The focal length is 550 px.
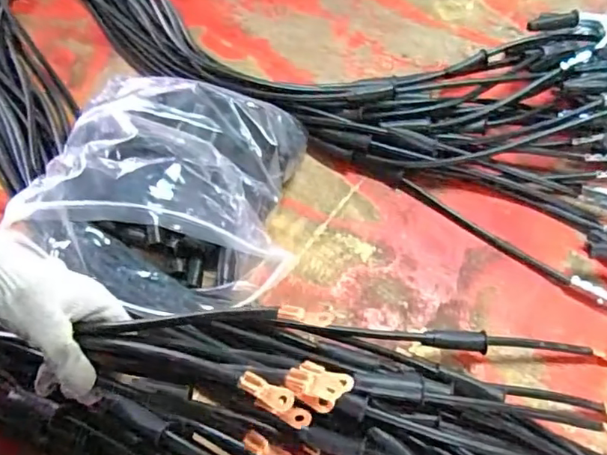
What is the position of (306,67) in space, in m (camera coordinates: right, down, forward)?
(0.004, -0.236, 0.808)

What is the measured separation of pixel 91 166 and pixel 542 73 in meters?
0.587

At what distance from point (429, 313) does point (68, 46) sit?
654 millimetres

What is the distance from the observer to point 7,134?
709 mm

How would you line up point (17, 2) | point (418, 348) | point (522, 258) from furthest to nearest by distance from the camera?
point (17, 2)
point (522, 258)
point (418, 348)

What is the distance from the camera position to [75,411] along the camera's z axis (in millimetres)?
483

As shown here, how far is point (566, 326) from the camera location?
60.1cm

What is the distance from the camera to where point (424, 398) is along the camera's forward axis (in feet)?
1.564

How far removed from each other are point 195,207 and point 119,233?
0.180 metres

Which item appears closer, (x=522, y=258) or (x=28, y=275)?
(x=28, y=275)

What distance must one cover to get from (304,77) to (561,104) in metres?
0.350

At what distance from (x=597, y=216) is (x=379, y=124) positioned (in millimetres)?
279

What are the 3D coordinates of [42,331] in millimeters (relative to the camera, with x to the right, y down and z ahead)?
(-195, 77, 402)

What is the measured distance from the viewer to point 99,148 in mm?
496

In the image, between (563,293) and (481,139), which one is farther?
(481,139)

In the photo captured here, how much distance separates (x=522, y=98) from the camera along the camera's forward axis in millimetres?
742

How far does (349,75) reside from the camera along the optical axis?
0.808 meters

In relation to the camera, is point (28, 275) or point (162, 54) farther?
point (162, 54)

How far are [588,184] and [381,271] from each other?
0.276 m

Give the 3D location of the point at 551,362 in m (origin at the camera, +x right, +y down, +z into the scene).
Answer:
(0.258, 0.140, 0.578)

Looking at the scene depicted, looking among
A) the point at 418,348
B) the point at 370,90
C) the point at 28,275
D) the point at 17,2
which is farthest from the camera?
the point at 17,2

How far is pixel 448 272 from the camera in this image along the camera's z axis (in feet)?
2.064

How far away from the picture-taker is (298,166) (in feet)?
2.282
